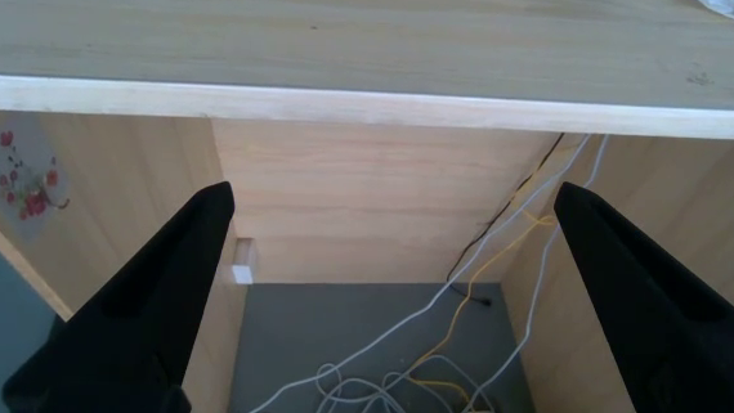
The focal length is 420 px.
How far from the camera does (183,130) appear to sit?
0.629m

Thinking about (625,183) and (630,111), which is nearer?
(630,111)

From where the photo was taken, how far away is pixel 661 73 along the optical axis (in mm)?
253

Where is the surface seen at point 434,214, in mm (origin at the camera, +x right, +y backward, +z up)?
(159, -1009, -21)

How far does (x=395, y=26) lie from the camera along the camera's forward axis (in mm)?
258

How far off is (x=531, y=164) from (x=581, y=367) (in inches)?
17.09

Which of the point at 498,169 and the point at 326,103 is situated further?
the point at 498,169

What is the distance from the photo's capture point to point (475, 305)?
1.176m

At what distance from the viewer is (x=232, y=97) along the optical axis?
21.4cm

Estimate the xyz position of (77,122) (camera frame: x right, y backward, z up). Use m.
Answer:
(-0.250, -0.363, 0.072)

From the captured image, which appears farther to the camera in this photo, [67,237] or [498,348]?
[498,348]

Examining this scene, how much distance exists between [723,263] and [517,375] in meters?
0.623

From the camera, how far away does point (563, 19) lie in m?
0.281

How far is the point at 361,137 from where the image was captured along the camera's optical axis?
838 millimetres

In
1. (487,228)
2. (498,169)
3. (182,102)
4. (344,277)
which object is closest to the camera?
(182,102)

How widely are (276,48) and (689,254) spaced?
0.680m

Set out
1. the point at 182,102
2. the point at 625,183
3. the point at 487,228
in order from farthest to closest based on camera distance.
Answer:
1. the point at 487,228
2. the point at 625,183
3. the point at 182,102

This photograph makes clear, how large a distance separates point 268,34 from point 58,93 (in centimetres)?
11.1

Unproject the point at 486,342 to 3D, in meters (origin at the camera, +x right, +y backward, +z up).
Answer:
(0.315, -1.118, -0.364)

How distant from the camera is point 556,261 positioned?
0.953 meters

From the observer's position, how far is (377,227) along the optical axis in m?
1.029

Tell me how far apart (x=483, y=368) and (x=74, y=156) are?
40.04 inches

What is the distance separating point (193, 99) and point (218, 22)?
0.061 m
